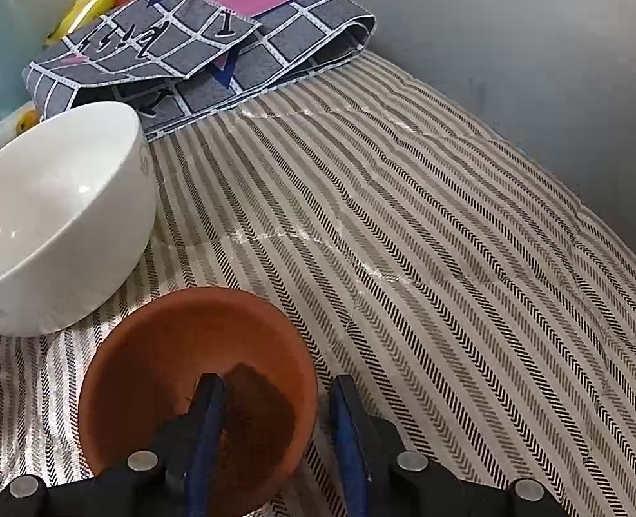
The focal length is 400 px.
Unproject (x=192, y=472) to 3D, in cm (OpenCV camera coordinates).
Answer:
(-2.5, 4.4, 7.1)

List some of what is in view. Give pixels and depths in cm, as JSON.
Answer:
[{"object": "orange-brown bowl", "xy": [178, 356], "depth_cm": 11.8}]

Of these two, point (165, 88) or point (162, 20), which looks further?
point (162, 20)

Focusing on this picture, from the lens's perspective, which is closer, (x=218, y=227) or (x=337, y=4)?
(x=218, y=227)

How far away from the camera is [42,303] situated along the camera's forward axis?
0.114m

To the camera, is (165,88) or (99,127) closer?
(99,127)

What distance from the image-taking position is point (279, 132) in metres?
0.228

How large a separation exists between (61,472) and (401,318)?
14.2 centimetres

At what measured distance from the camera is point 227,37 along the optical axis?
264 millimetres

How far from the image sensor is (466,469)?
104 mm

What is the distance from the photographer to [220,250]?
172 mm

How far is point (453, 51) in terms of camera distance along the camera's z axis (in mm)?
360

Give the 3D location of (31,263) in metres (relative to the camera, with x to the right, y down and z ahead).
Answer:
(-0.088, 0.000, 0.100)

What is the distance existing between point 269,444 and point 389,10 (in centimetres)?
48.3

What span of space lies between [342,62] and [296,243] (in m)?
0.182

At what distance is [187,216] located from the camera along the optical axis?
0.190 m

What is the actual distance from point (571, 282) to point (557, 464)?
0.251ft

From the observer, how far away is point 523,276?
148 millimetres
